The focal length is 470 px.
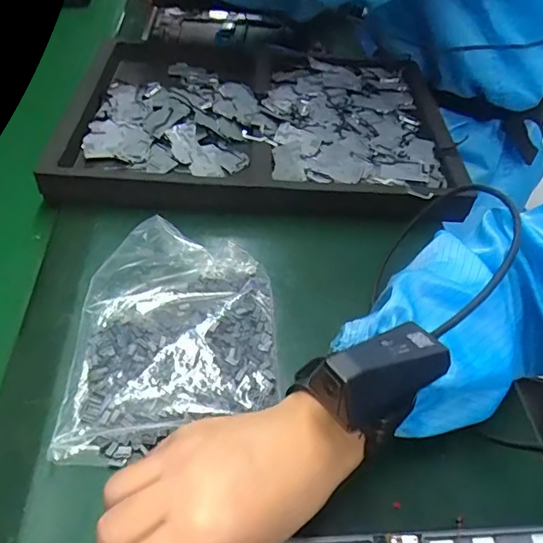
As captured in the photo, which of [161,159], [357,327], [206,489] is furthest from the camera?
[161,159]

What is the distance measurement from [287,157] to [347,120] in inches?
4.24

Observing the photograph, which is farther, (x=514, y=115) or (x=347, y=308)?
(x=514, y=115)

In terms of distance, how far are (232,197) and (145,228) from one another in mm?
99

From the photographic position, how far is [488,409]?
0.29 metres

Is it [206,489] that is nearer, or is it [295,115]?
[206,489]

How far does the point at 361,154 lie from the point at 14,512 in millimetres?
431

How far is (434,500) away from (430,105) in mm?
464

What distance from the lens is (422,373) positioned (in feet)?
0.77

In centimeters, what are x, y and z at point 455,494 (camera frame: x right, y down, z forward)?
(12.6, 15.2, 32.1)

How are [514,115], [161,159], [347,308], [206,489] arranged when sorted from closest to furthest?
[206,489] → [347,308] → [161,159] → [514,115]

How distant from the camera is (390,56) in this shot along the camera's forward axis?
65.5 cm

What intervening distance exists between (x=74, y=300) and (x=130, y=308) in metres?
0.05

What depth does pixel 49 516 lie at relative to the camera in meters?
0.29

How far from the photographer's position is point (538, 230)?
1.050 feet

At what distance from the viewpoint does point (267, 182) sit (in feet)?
1.53

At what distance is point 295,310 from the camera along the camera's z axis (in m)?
0.41

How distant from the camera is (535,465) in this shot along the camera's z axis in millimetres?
334

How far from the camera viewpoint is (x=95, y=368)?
1.152ft

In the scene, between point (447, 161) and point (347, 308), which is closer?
point (347, 308)

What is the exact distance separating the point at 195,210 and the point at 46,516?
0.29 meters

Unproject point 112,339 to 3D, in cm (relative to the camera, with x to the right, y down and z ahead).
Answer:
(-12.4, 5.3, 36.9)

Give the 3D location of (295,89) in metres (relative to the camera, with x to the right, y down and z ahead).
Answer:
(0.030, -0.229, 0.592)
